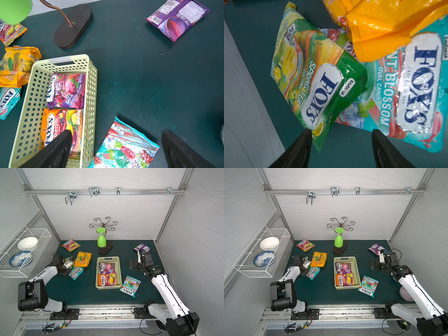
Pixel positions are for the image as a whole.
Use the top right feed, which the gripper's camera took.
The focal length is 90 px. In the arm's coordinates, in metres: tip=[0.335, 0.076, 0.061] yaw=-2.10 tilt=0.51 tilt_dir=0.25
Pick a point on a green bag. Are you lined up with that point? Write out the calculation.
Green bag: pixel (310, 73)
Spot straight below the gripper: (350, 118)
Error right in the image ≈ -0.046 m
Error up in the image ≈ 0.057 m
Image right, in the arm's axes = (cos(yaw), sin(yaw)) = (cos(-2.10), sin(-2.10)) = (-0.505, -0.863)
Image up, in the arm's axes = (-sin(yaw), cos(yaw)) = (0.863, -0.505)
Move = error right × image right + error up × image up = -0.046 × (-0.505, -0.863) + 0.057 × (0.863, -0.505) = (0.072, 0.011) m
New position = tip + move = (0.335, 0.076) + (0.072, 0.011) = (0.407, 0.087) m
Length of the move = √(0.072² + 0.011²) = 0.073 m
Lined up (within 0.02 m)? 0.073 ≥ 0.02, so no
